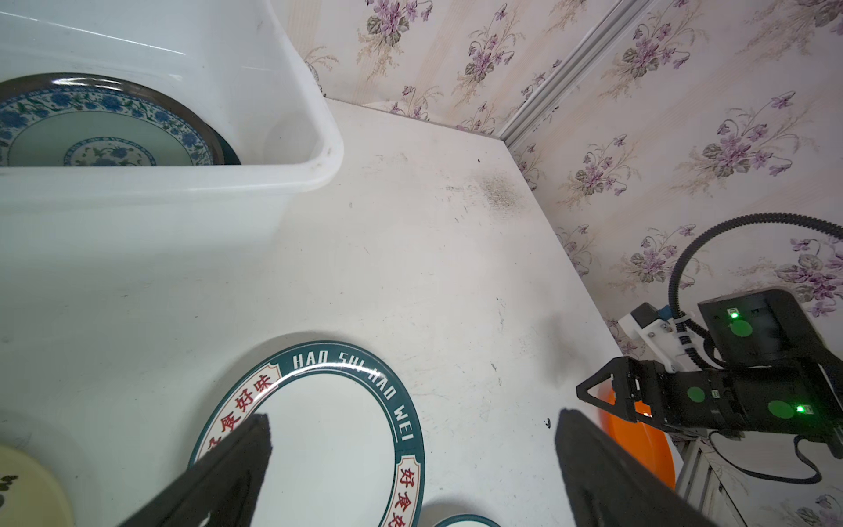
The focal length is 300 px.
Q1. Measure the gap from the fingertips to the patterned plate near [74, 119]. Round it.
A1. My estimate: 35 cm.

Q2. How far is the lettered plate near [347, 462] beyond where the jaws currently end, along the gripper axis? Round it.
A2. Close to 9 cm.

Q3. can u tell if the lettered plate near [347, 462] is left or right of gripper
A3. Left!

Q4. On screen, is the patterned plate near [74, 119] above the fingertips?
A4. Yes.

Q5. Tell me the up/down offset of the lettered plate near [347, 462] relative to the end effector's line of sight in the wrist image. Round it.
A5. Jog 17 cm down.

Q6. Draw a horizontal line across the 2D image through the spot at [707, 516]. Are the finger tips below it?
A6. No.

